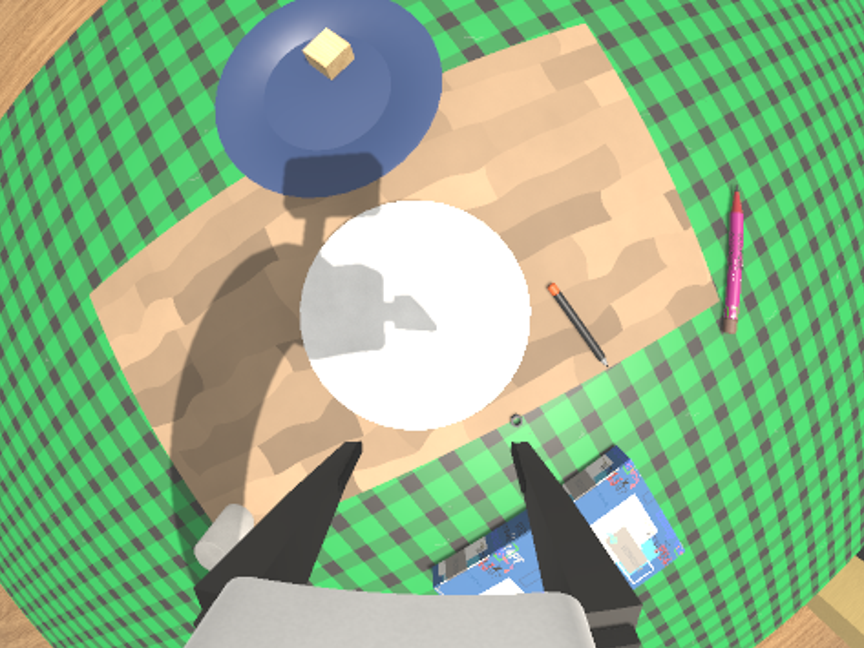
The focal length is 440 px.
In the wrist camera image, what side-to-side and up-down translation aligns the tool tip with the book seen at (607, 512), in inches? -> right by 5.4 inches and down by 5.4 inches
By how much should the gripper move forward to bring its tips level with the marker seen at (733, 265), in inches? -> approx. 7.4 inches
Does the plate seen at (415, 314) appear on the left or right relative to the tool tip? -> left
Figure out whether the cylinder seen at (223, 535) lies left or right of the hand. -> left
